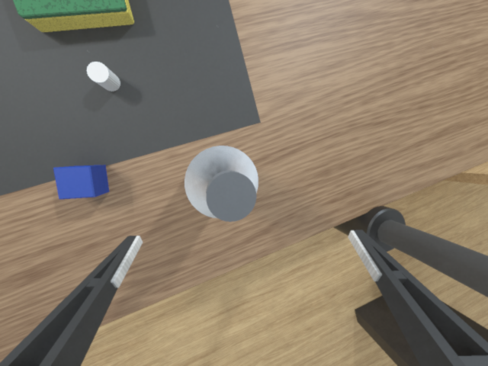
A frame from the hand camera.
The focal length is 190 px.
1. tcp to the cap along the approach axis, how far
The axial distance from the jaws to the cap is 204 millimeters.
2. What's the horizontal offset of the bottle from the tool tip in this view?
The lateral shift required before the jaws line up with the bottle is 11 millimeters to the left.
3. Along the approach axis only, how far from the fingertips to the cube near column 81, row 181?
Counting only the direction the gripper points, the cube near column 81, row 181 is ahead of the jaw tips by 138 millimeters.
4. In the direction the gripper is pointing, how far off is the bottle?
The along-axis distance from the fingertips to the bottle works out to 32 millimeters.
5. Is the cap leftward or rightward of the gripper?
From the hand's current position, the cap is to the left.
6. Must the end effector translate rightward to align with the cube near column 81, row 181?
No.
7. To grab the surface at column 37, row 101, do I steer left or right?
Aligning the TCP with the surface at column 37, row 101 requires a shift to the left.
